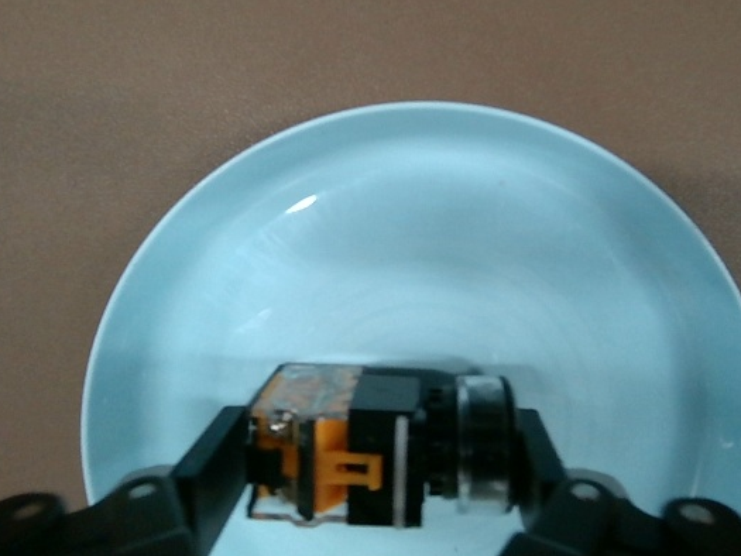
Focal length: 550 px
(1) Is the orange switch at (373, 448) inside 3 centimeters of the manipulator's finger tips?
Solution: No
